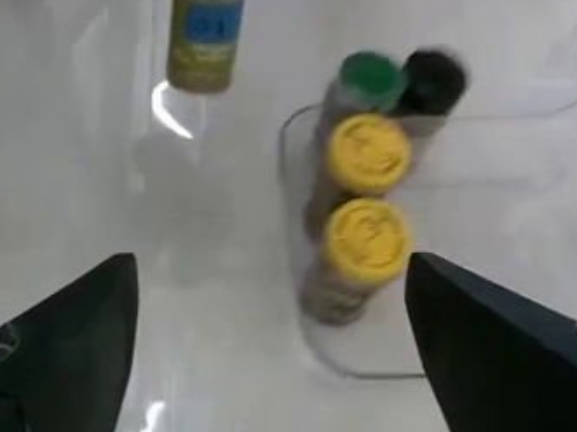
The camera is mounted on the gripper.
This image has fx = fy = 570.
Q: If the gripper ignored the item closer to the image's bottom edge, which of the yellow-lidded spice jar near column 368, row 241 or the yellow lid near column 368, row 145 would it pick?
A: the yellow lid
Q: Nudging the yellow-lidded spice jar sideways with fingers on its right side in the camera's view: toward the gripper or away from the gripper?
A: toward the gripper
